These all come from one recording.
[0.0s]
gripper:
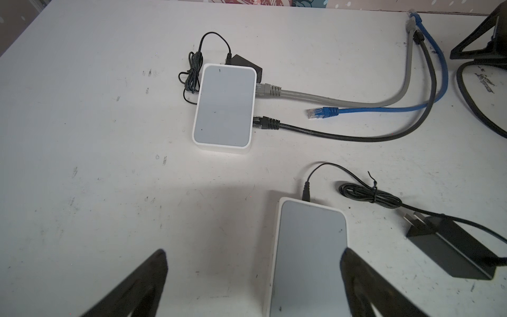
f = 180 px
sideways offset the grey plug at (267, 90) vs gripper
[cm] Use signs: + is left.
-2.2
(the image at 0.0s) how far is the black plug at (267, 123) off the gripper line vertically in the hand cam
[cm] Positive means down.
-2.1
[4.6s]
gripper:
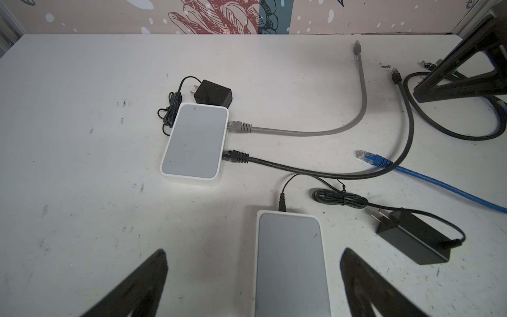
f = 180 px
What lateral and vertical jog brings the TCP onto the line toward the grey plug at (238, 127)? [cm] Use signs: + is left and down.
(+1.8, -0.1)
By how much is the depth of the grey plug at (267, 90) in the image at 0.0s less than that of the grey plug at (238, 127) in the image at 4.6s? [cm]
4.1
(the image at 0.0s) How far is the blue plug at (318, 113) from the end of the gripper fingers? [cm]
21.4
